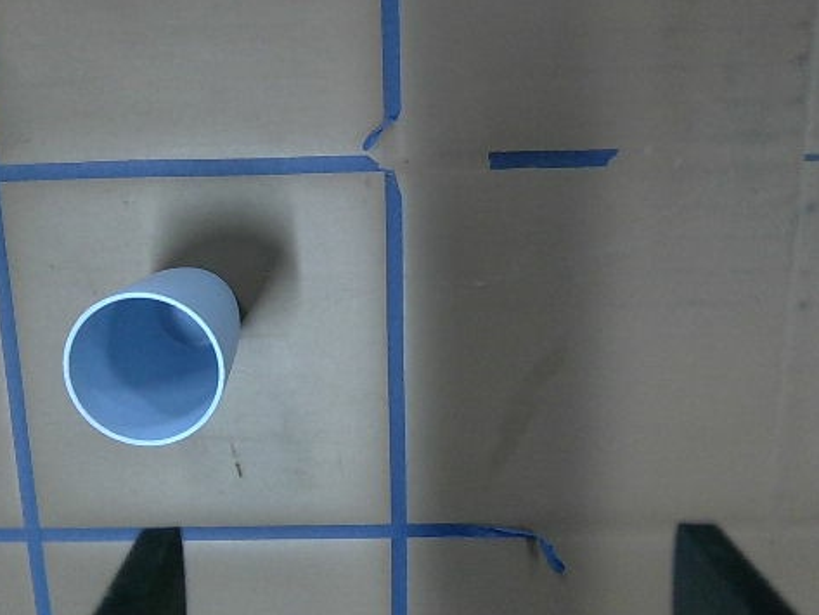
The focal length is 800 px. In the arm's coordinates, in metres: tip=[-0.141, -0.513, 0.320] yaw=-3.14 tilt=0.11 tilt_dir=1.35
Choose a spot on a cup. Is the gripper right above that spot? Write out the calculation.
Cup: pixel (149, 354)
Going straight down, the gripper lands at: (406, 226)
Error right in the picture ≈ -0.149 m
Error up in the picture ≈ -0.070 m
Picture right, in the arm's axes = (cos(yaw), sin(yaw)) = (cos(-3.14), sin(-3.14)) = (-1.000, -0.002)
Picture up, in the arm's axes = (-sin(yaw), cos(yaw)) = (0.002, -1.000)
Move = error right · picture right + error up · picture up = -0.149 · (-1.000, -0.002) + (-0.070) · (0.002, -1.000) = (0.149, 0.070) m
New position = tip + move = (-0.141, -0.513) + (0.149, 0.070) = (0.008, -0.443) m
Distance to move = √(0.149² + 0.070²) = 0.165 m
Lined up (within 0.02 m)? 0.165 ≥ 0.02, so no
